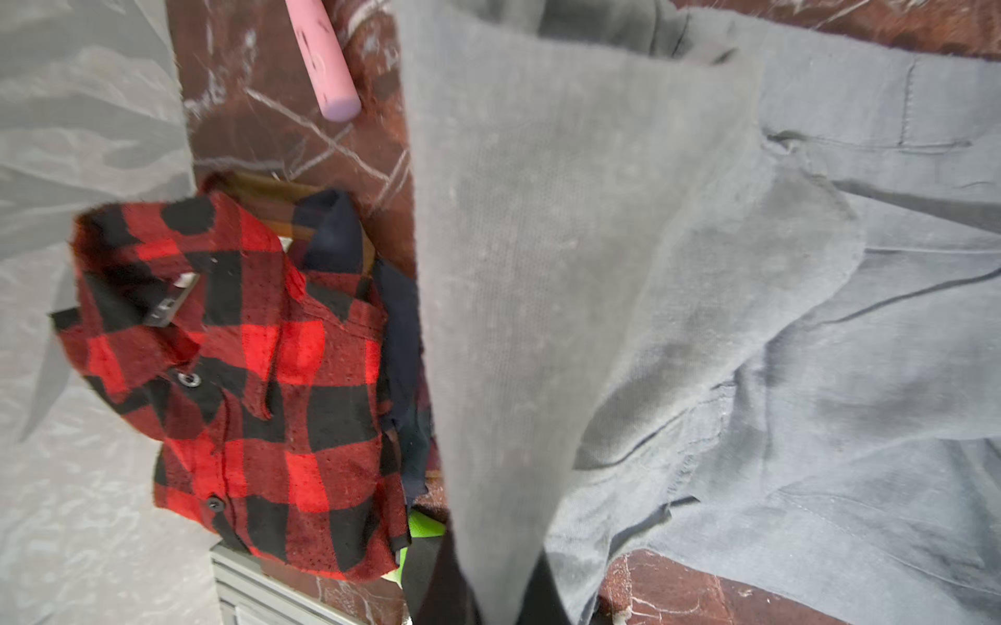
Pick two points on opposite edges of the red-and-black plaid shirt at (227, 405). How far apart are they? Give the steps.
Actual size ≈ 21.9 cm
Opposite edges: (205, 196), (243, 545)
Apparent size = √((243 − 205)² + (545 − 196)²) = 351 px
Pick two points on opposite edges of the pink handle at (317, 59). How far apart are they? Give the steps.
Actual size ≈ 2.3 cm
Opposite edges: (305, 64), (341, 52)
Apparent size = √((341 − 305)² + (64 − 52)²) = 38 px
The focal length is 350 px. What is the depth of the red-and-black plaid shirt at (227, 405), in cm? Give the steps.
Distance = focal length × actual size ÷ apparent size = 350 × 21.9 ÷ 351 = 21.8 cm
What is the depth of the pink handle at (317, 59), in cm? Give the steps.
Distance = focal length × actual size ÷ apparent size = 350 × 2.3 ÷ 38 = 21.2 cm
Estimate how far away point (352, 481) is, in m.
0.211
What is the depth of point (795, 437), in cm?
16.2
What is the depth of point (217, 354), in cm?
22.1
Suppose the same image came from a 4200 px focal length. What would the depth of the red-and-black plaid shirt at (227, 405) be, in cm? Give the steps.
Distance = focal length × actual size ÷ apparent size = 4200 × 21.9 ÷ 351 = 262.1 cm
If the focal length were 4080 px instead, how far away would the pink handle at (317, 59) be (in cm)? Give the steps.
Distance = focal length × actual size ÷ apparent size = 4080 × 2.3 ÷ 38 = 246.9 cm
